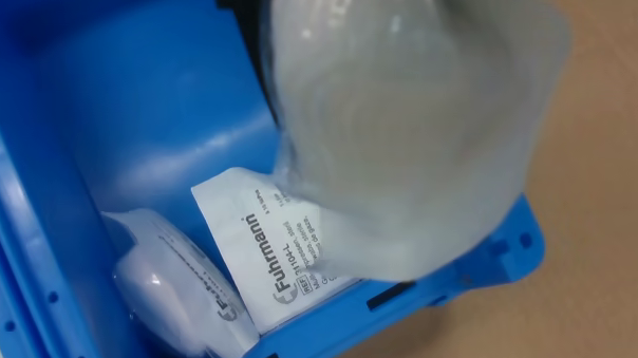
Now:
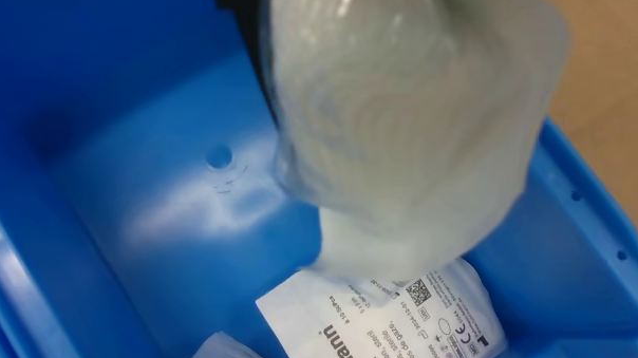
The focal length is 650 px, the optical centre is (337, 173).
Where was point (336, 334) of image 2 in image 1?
[256, 221]
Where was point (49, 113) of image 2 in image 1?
[30, 7]
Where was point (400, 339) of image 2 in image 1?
[312, 232]
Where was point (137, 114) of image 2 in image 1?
[111, 21]
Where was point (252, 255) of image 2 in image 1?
[198, 156]
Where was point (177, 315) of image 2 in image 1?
[124, 198]
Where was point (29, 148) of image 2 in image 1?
[9, 36]
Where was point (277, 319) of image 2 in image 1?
[207, 204]
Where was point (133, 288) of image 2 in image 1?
[87, 171]
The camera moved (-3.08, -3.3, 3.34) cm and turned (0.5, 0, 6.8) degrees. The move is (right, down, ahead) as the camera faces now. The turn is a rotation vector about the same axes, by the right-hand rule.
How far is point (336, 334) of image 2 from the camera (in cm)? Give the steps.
Match in image 1: (256, 221)
Lens distortion: small
Without the rotation = (256, 221) rotated by (-0.5, 0, -6.8) degrees = (263, 236)
Shift in y = 236 - 334 = -98 px
Pixels from centre = 236 - 173 = 63 px
Depth = (focal length * move down - pixels from centre * move ahead) / shift = (650 * (-3.3) - 63 * 3.34) / (-98) = (-2145 - 210.42) / (-98) = -2355.42 / (-98) = 24.0 cm
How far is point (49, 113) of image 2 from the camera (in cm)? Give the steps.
Match in image 1: (30, 7)
Lens distortion: small
Without the rotation = (30, 7) rotated by (-0.5, 0, -6.8) degrees = (13, 50)
Shift in y = 50 - 113 = -63 px
Pixels from centre = 50 - 173 = -123 px
Depth = (focal length * move down - pixels from centre * move ahead) / shift = (650 * (-3.3) - (-123) * 3.34) / (-63) = (-2145 - (-410.82)) / (-63) = -1734.18 / (-63) = 27.5 cm
